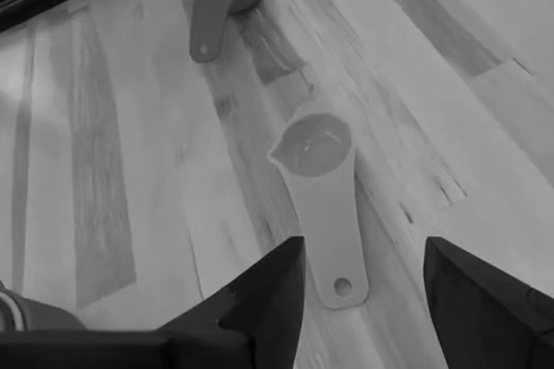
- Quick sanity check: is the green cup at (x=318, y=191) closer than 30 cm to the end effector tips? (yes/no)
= Yes
